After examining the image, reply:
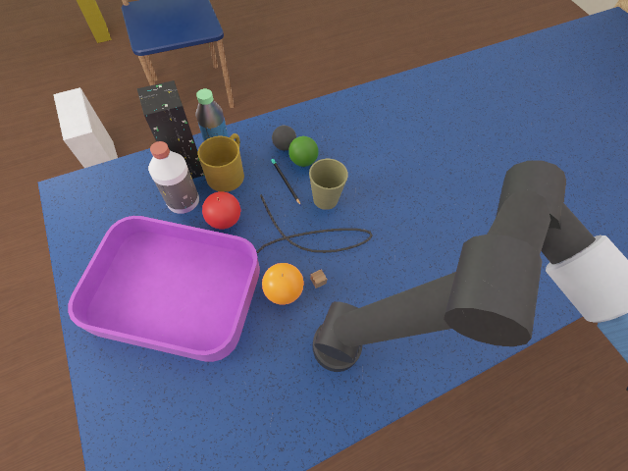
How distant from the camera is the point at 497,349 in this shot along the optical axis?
68.9cm

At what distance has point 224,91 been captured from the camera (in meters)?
2.334

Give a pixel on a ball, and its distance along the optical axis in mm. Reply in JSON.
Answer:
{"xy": [303, 151], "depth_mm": 822}

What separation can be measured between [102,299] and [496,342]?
664mm

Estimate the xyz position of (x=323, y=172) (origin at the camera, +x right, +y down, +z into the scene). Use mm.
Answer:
(20, -132, 799)

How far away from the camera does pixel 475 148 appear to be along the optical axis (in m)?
0.923

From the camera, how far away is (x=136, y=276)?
0.728 m

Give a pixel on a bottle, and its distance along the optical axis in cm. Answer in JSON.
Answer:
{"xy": [210, 116], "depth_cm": 77.4}

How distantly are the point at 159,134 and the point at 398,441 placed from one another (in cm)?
136.1

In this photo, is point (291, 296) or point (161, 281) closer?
point (291, 296)

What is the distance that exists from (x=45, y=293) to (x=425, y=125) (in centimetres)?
171.0

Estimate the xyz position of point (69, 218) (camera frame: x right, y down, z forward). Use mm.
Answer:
(-504, -35, 787)

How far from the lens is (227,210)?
2.419 feet

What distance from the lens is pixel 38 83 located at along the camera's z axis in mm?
2306

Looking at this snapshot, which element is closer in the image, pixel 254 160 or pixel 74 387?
pixel 74 387

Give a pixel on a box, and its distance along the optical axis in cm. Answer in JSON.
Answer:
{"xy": [170, 123], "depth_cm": 70.0}

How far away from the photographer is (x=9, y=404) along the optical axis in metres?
1.460

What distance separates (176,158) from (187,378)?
390 millimetres

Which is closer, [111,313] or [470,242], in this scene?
[470,242]

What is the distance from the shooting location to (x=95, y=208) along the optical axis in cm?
80.1
